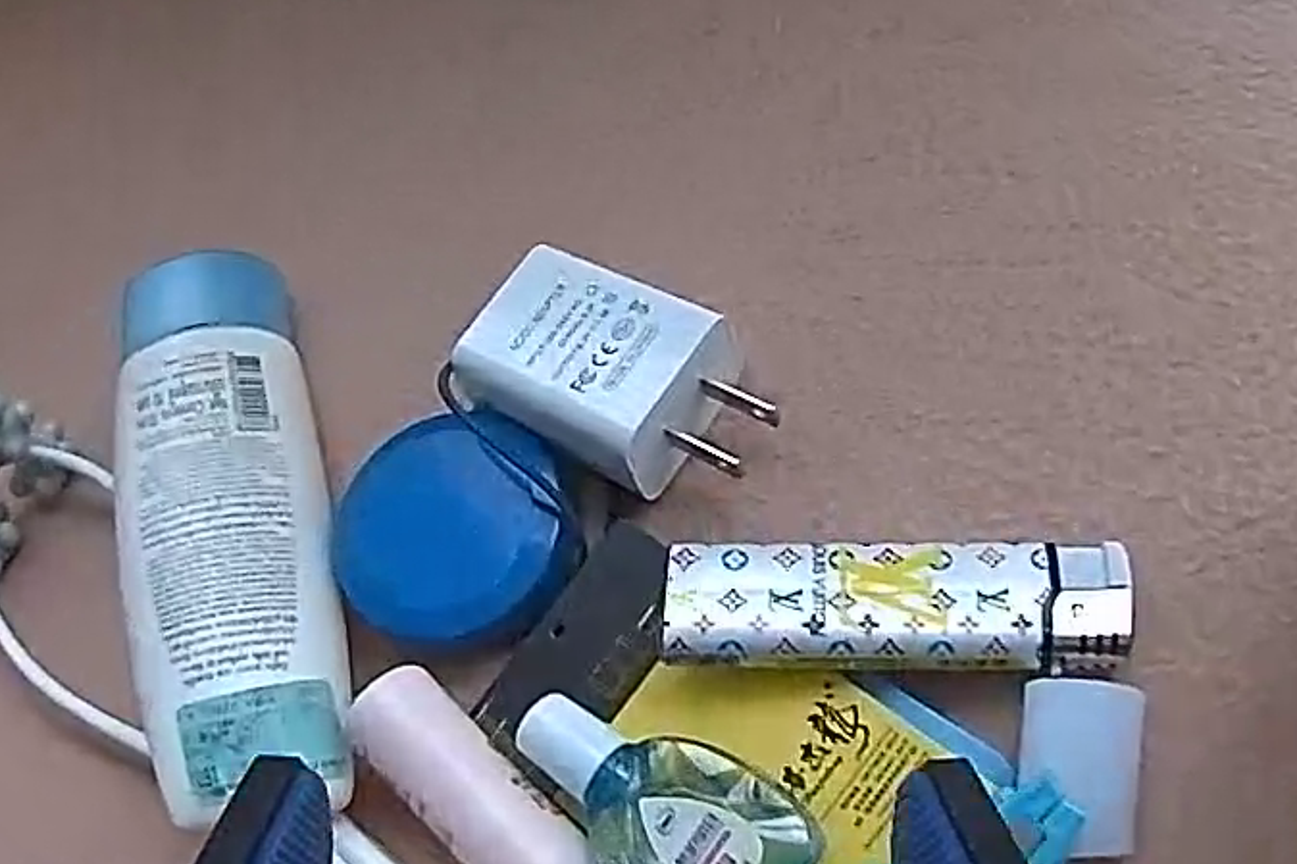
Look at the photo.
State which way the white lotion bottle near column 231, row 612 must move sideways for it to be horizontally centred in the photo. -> right
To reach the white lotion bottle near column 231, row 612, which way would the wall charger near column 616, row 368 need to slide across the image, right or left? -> left
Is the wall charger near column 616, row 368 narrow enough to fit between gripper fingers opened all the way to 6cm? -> yes
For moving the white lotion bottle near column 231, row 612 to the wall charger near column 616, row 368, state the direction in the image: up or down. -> up
